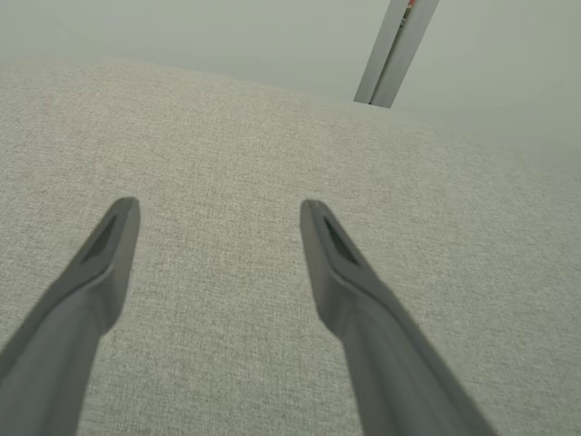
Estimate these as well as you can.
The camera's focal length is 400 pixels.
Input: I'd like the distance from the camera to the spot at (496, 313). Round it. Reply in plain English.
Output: Depth: 27 centimeters.
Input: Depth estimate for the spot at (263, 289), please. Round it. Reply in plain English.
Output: 23 centimeters from the camera.
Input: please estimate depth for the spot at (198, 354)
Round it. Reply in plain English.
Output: 19 centimeters or so.
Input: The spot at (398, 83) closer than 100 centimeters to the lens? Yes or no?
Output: Yes
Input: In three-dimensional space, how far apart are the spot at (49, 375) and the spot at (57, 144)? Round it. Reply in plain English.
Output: Best guess: 27 centimeters.
